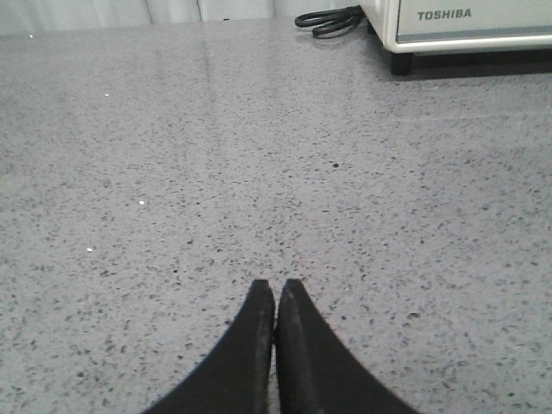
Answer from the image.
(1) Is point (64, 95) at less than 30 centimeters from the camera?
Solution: No
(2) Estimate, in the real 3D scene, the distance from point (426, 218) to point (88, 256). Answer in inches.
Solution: 6.8 inches
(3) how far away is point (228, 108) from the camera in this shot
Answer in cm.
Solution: 35.6 centimeters
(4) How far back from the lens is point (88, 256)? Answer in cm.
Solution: 21.4 centimeters
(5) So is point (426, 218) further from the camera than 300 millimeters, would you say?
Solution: No
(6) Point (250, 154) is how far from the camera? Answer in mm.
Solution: 286 millimeters
